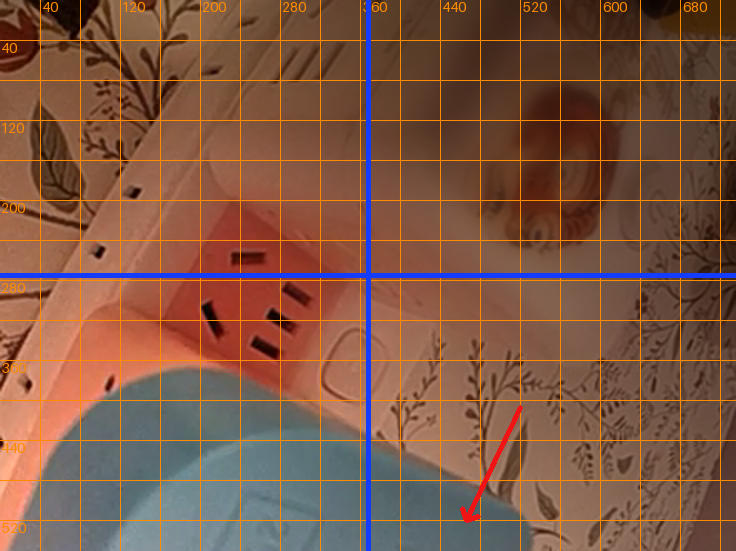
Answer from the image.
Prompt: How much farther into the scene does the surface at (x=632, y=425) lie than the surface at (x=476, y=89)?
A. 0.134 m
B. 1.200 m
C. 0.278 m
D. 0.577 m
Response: C

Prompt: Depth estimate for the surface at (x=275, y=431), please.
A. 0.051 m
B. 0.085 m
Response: A

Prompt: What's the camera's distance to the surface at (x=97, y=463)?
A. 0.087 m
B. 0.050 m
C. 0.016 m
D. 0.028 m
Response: B

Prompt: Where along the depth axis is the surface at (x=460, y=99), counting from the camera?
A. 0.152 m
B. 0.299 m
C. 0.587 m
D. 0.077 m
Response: D

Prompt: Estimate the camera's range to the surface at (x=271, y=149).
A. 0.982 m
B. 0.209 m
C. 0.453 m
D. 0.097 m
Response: D

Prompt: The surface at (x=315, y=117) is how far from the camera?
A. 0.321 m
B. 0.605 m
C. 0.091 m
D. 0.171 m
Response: C

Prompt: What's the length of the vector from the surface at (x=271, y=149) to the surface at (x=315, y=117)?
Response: 0.010 m

